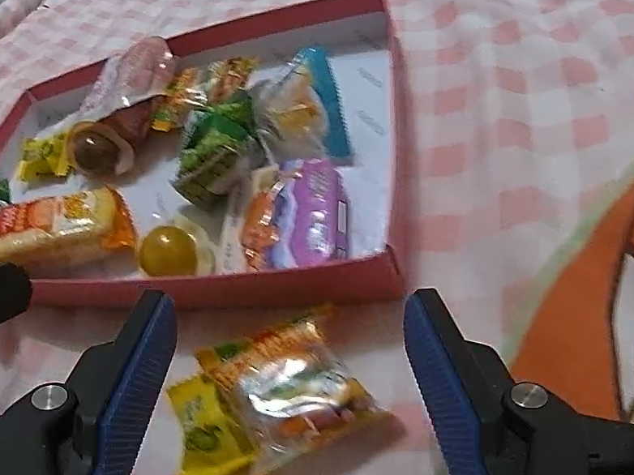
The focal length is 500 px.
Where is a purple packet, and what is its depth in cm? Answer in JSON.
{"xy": [312, 213], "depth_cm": 18.9}
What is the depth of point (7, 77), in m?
0.495
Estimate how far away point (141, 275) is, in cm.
21.9
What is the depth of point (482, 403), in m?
0.074
